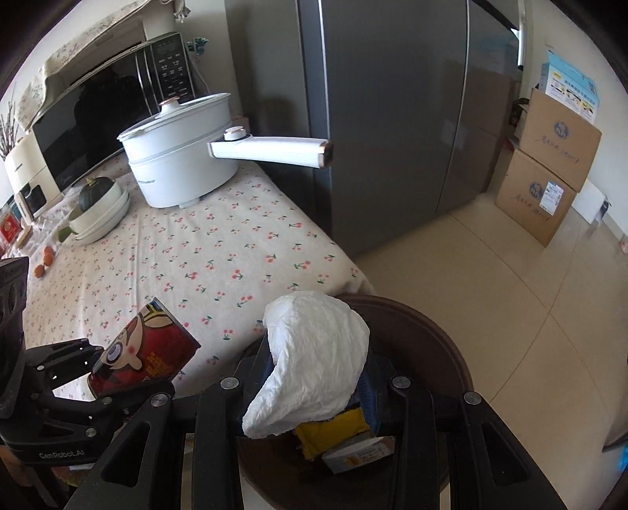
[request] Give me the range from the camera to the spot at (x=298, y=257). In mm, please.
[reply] around 284 millimeters
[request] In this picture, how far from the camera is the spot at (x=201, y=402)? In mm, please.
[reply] around 63 millimeters
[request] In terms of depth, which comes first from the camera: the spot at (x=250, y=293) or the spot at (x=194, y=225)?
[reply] the spot at (x=250, y=293)
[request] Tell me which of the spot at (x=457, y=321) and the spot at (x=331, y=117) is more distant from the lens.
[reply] the spot at (x=457, y=321)
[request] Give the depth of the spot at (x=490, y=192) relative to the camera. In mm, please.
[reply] around 893 millimeters
